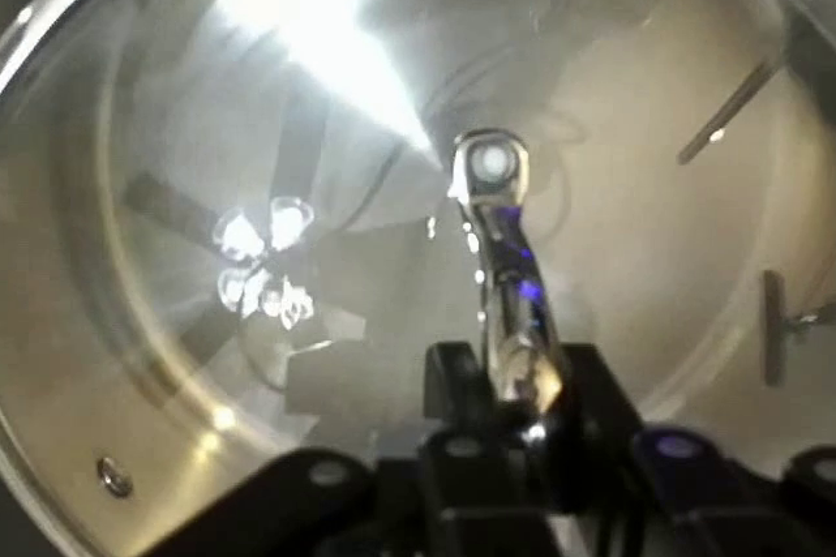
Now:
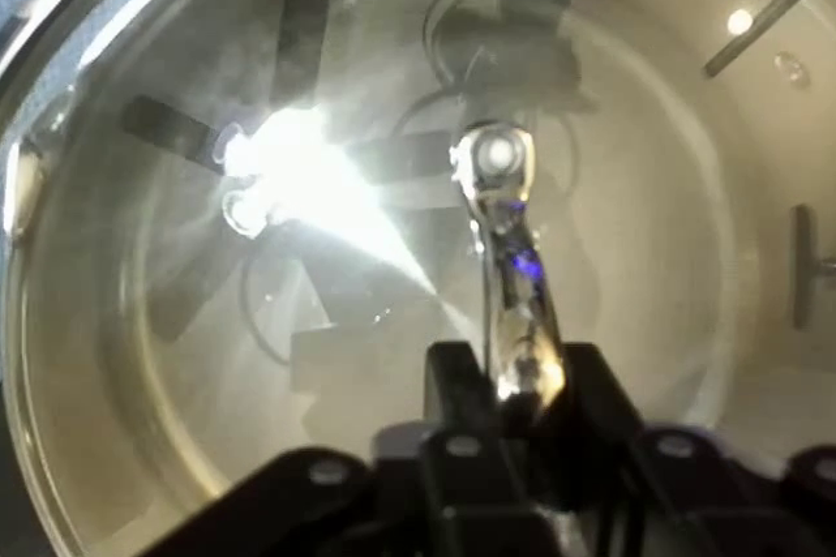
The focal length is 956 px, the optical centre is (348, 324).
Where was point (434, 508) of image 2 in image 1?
on the gripper
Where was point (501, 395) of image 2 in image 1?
moved
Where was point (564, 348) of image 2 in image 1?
moved
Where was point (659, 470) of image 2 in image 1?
on the gripper
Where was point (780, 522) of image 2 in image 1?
on the gripper
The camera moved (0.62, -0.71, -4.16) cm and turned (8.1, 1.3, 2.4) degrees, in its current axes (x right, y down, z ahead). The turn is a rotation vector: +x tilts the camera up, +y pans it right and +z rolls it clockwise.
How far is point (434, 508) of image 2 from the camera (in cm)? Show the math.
In image 1: it moves with the camera, so can't triangulate
Depth by eye ≈ 11.3 cm
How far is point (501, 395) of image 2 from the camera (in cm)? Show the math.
In image 1: it moved, so can't triangulate
Depth by eye ≈ 15.8 cm
